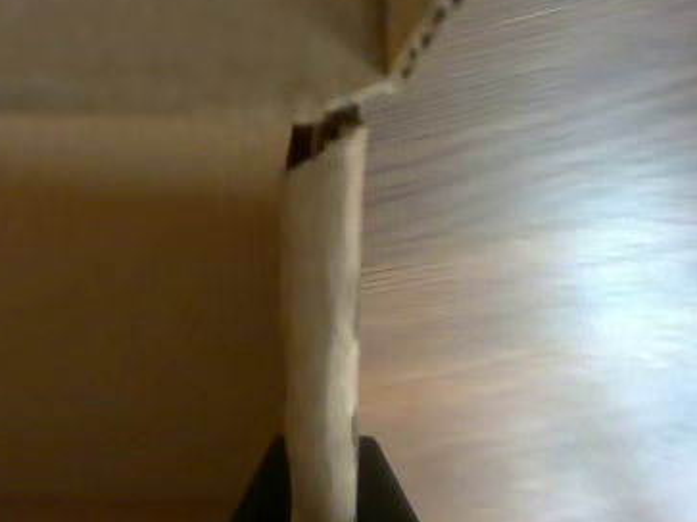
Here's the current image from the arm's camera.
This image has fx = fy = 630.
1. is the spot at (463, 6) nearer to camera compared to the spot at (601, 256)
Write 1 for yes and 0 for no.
1
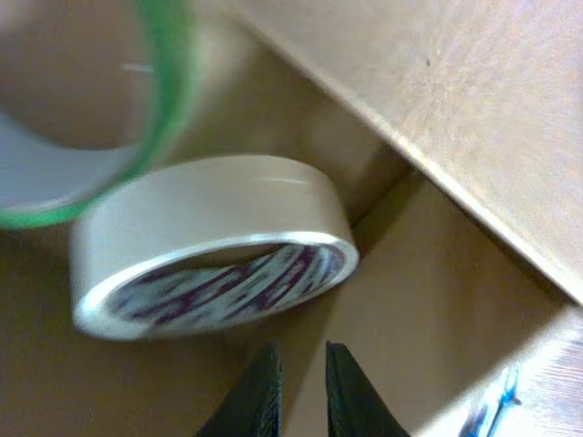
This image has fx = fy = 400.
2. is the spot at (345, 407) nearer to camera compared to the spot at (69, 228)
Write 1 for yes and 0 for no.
1
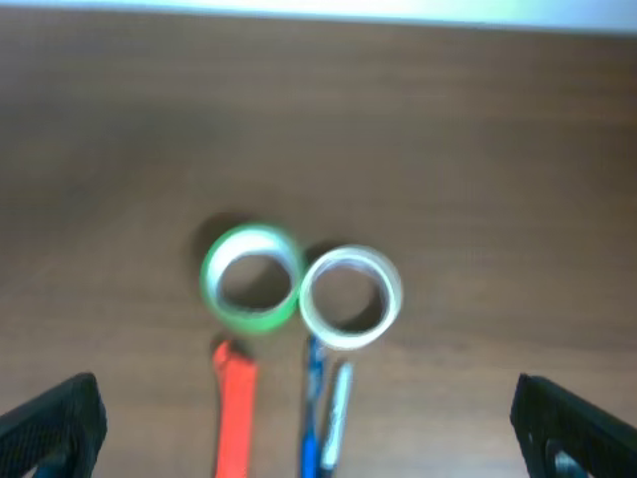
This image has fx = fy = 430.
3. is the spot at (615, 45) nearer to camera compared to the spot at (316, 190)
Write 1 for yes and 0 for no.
0
